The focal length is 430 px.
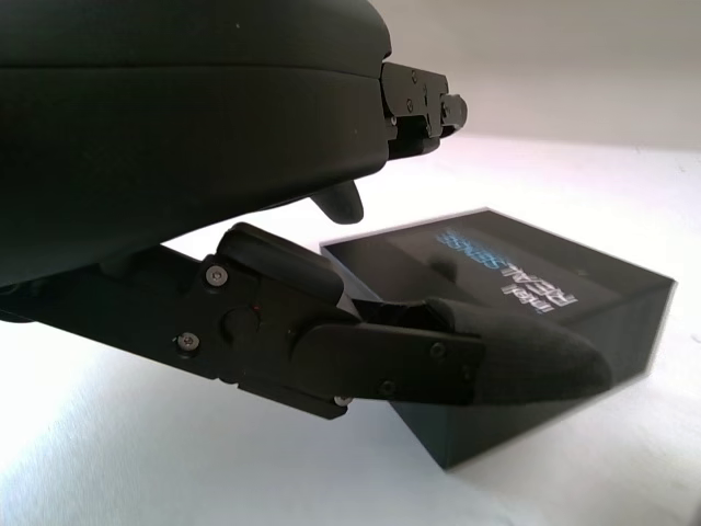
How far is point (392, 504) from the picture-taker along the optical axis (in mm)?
127

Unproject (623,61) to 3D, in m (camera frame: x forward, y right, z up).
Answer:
(0.397, 0.255, 0.184)

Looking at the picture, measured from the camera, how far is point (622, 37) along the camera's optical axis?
15.33 inches

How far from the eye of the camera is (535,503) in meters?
0.127

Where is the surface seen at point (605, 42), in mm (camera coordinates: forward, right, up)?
(396, 237, 202)

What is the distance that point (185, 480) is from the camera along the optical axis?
13.5 cm

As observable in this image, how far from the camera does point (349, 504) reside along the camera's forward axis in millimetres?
127

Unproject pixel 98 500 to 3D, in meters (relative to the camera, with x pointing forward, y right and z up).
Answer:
(0.130, -0.077, -0.074)

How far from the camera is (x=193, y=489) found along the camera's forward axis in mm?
132

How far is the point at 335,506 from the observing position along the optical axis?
12.6 centimetres

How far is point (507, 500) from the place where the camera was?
0.418 ft

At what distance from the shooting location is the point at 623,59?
396 millimetres
